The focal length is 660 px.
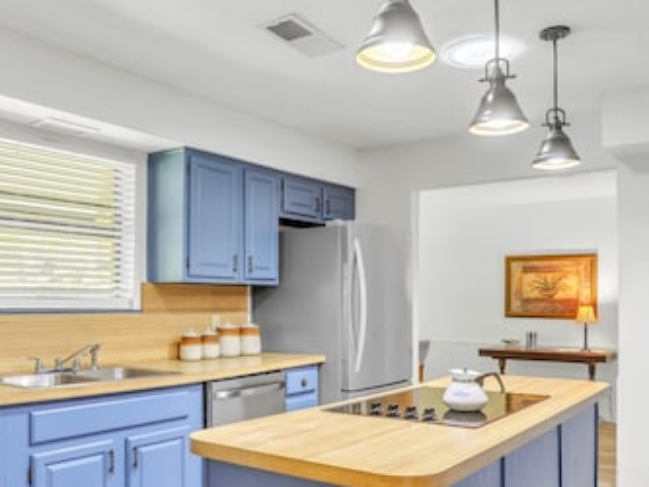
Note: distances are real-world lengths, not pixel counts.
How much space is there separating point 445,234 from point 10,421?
6.31 m

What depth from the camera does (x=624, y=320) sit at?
385 centimetres

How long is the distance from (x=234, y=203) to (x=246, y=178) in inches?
8.1

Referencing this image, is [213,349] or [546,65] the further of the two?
[213,349]

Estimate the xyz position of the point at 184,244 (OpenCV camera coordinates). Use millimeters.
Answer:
(-789, 12, 3687)

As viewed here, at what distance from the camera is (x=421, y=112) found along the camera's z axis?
4154mm

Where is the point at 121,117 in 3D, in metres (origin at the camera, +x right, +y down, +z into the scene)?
(-1.02, -0.62, 3.34)

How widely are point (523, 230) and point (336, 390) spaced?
164 inches

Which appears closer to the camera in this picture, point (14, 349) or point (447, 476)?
point (447, 476)

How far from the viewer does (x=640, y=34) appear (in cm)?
299

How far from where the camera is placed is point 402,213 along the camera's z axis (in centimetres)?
494

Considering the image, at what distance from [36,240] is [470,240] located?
556cm

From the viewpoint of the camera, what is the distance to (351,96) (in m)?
3.86

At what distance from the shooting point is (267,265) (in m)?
4.27

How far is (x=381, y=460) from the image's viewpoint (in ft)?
4.77

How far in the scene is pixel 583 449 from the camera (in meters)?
2.62

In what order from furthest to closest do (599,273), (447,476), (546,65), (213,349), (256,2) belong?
1. (599,273)
2. (213,349)
3. (546,65)
4. (256,2)
5. (447,476)

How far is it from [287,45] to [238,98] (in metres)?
0.82

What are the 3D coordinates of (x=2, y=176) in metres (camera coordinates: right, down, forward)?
(-1.57, -0.32, 3.21)

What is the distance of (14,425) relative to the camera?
2413 mm

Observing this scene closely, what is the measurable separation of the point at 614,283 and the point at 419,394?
5079mm

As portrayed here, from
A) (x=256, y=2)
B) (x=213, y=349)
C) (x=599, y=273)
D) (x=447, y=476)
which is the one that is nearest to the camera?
(x=447, y=476)
